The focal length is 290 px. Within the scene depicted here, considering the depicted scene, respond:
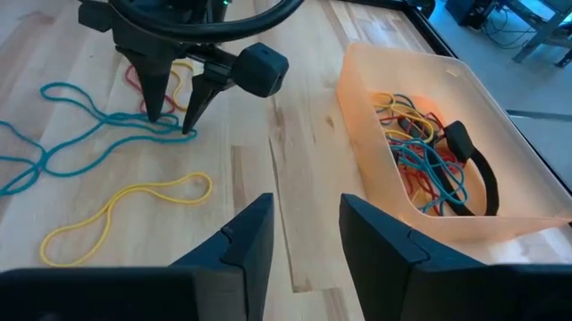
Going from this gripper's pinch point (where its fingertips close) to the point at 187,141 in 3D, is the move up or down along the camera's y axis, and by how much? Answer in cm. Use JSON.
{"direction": "up", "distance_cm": 3.7}

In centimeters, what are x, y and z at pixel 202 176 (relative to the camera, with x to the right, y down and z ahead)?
(-8.0, 1.7, 28.4)

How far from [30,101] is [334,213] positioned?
1.079 feet

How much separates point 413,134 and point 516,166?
0.124 metres

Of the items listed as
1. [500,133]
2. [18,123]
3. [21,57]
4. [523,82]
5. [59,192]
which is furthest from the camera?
[523,82]

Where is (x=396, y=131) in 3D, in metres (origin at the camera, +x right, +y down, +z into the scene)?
(0.139, -0.035, 0.364)

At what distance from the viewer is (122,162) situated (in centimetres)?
27.5

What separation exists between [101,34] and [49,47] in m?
0.062

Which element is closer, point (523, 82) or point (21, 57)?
point (21, 57)

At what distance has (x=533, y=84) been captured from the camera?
2559 millimetres

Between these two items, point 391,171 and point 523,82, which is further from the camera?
point 523,82

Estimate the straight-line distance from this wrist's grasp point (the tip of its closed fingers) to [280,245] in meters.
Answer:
0.162

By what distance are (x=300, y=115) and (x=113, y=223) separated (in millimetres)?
234

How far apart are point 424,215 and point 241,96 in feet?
0.810

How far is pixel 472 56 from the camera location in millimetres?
2647

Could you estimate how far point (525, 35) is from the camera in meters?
2.928

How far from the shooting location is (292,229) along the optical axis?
0.891ft

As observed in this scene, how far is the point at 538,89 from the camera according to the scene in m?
2.522

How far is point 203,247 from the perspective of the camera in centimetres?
6.5

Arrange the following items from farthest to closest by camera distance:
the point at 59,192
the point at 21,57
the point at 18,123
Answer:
the point at 21,57
the point at 18,123
the point at 59,192

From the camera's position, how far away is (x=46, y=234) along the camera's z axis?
22.3cm

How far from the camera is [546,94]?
2.502 metres

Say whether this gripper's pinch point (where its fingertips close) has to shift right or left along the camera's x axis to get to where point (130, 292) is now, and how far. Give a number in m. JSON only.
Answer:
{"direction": "left", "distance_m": 0.029}

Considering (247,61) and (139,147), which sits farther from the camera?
(139,147)

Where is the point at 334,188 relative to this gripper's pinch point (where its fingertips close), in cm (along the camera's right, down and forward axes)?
(4.2, 1.3, 20.1)

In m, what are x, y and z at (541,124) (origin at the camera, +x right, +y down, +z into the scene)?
(1.948, -0.264, 2.193)

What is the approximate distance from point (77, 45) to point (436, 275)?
449 millimetres
